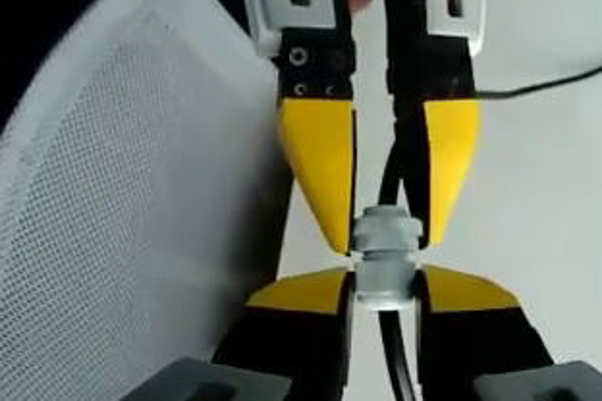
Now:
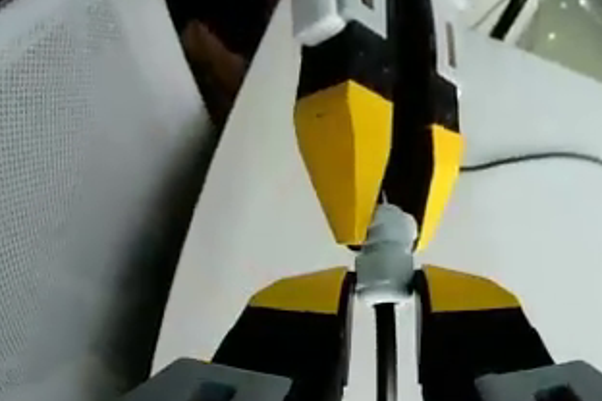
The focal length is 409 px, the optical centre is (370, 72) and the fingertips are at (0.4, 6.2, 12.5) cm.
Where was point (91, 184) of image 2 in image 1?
[184, 183]
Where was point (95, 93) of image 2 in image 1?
[166, 99]
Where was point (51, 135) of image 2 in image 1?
[131, 151]
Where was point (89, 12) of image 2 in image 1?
[137, 30]
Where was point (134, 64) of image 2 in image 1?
[198, 61]
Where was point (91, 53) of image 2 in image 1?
[151, 65]
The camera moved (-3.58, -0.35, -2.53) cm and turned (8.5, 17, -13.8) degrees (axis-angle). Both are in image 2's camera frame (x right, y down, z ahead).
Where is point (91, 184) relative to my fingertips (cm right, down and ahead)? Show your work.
In image 1: (184, 183)
Lens distortion: too large to triangulate
Estimated depth ≈ 23.7 cm
Right of the camera ≈ -20.1 cm
Down from the camera ≈ 8.1 cm
Offset = (right, down, depth) - fingertips = (-20.1, 8.1, 23.7) - (0.4, 6.2, 12.5) = (-20.5, 1.9, 11.2) cm
Between the fingers? no
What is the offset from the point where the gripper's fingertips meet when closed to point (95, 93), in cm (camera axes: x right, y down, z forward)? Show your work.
In image 1: (166, 99)
Lens distortion: too large to triangulate
Estimated depth ≈ 24.9 cm
Right of the camera ≈ -20.1 cm
Down from the camera ≈ 1.5 cm
Offset = (right, down, depth) - fingertips = (-20.1, 1.5, 24.9) - (0.4, 6.2, 12.5) = (-20.5, -4.7, 12.4) cm
Between the fingers? no
